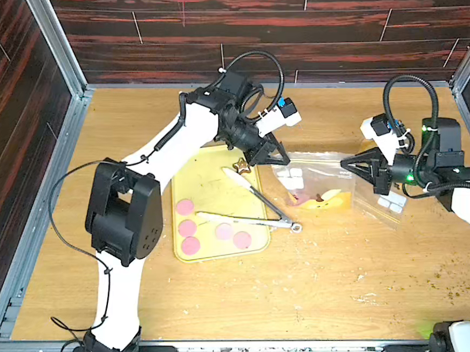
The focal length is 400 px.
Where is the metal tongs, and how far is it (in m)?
(280, 221), 0.912 m
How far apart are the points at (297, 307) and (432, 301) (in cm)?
28.7
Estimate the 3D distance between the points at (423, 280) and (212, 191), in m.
0.519
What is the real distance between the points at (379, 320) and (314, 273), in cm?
15.7
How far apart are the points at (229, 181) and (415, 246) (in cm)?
45.9
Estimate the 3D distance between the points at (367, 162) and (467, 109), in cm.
64.3
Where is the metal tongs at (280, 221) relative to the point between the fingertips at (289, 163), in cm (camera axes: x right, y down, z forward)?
-1.5, 14.1, 6.4
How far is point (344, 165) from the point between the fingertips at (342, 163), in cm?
0.7
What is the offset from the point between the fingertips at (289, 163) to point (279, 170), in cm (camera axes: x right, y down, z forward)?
-2.2, 1.7, 0.3
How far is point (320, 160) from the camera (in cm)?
82.7
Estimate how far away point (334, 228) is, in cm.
92.1
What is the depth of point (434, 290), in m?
0.847
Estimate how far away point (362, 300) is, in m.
0.833
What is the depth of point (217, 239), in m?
0.921
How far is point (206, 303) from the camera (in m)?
0.834
